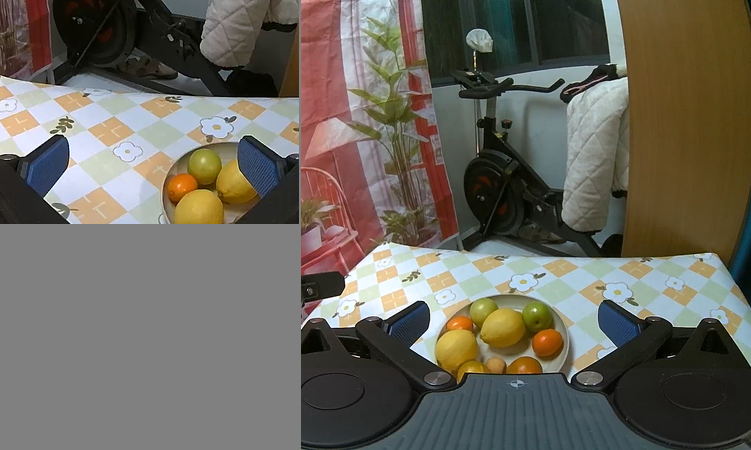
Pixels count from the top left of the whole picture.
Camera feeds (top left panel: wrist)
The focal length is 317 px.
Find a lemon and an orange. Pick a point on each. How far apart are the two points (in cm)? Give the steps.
Lemon: pixel (198, 209), depth ≈ 32.1 cm
Orange: pixel (183, 187), depth ≈ 36.7 cm
Difference across the image ≈ 1.6 cm
Depth difference = 36.7 - 32.1 = 4.6 cm
Straight-line distance = √(difference across the image² + depth difference²) = √(1.6² + 4.6²) = 4.9 cm
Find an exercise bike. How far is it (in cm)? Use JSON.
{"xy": [117, 16], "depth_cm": 132.6}
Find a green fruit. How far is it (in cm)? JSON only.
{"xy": [204, 165], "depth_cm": 39.0}
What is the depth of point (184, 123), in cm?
53.2
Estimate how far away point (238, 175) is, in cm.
35.8
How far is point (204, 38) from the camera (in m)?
0.96
